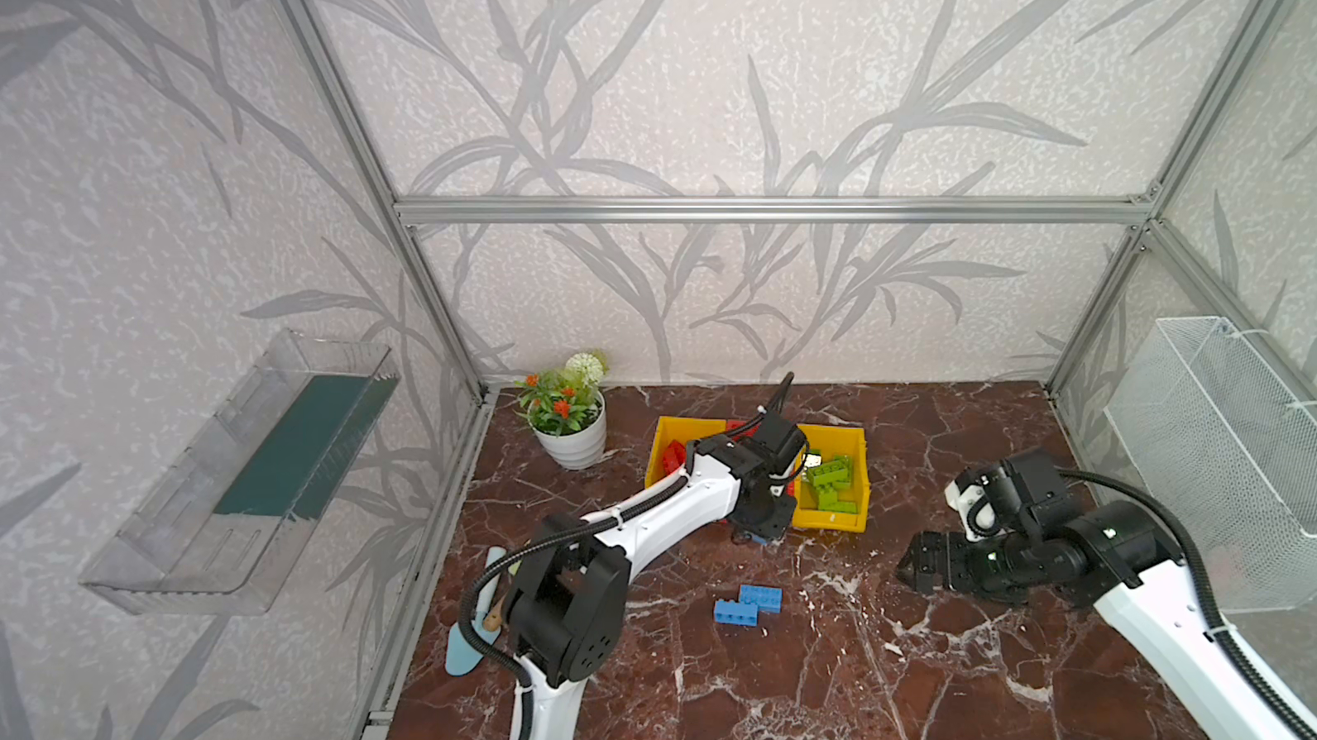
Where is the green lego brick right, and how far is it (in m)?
(828, 501), 1.024 m
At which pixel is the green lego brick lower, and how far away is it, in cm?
(830, 477), 104.1 cm
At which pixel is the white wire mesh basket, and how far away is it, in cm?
(1262, 498), 64.5 cm
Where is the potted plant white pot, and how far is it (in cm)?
(582, 449), 104.9 cm
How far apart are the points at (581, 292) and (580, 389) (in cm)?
19.2
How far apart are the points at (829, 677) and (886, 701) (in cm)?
8.3
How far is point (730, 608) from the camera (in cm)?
90.6
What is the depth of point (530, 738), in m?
0.589
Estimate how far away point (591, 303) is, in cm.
112.0
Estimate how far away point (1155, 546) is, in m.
0.488
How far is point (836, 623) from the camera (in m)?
0.919
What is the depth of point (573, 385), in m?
1.020
